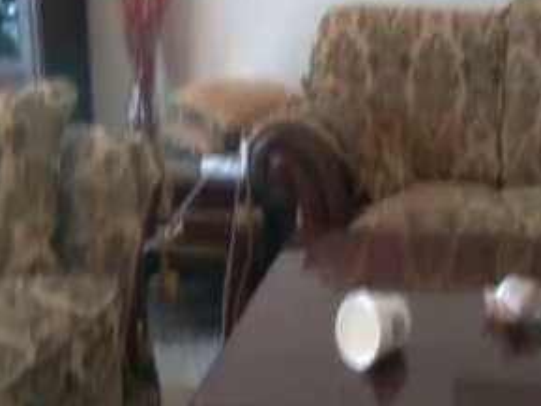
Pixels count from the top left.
does the spot at (270, 313) sit closer to the lens than the cup at (373, 330) does
(yes/no) no
In terms of depth, which comes first from the camera: the spot at (43, 156) or the spot at (212, 332)? the spot at (43, 156)
I need to know which of the spot at (534, 51) and the spot at (98, 45) is farther from the camera. the spot at (98, 45)
camera to the spot at (283, 139) distance pls
(in m) 1.91 metres
